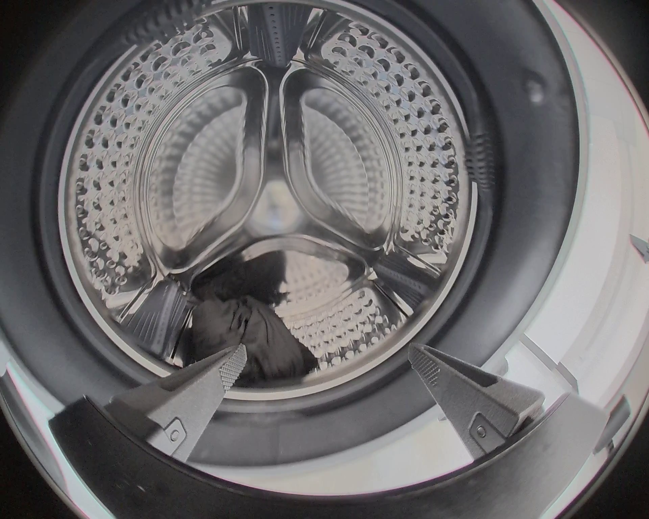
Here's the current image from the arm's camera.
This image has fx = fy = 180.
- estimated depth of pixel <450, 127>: 158 mm
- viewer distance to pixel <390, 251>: 328 mm
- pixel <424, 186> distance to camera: 246 mm
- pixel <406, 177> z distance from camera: 267 mm
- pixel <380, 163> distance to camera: 278 mm
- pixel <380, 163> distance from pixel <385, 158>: 11 mm
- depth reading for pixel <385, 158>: 271 mm
